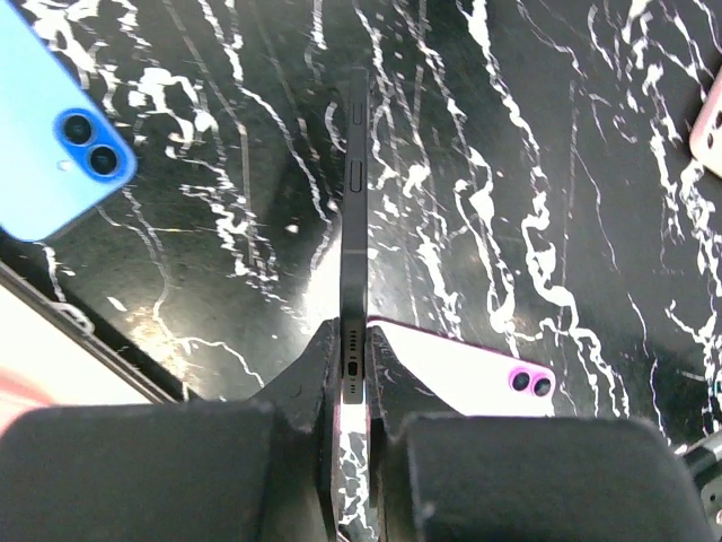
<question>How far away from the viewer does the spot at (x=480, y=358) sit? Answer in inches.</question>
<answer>11.2 inches</answer>
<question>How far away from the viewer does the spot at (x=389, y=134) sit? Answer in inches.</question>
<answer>10.3 inches</answer>
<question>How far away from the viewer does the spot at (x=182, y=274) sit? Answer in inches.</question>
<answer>9.5 inches</answer>
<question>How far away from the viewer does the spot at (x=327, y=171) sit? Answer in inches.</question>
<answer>10.0 inches</answer>
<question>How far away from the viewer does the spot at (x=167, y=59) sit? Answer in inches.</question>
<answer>8.9 inches</answer>
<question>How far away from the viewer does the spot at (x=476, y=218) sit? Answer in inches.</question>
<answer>11.1 inches</answer>
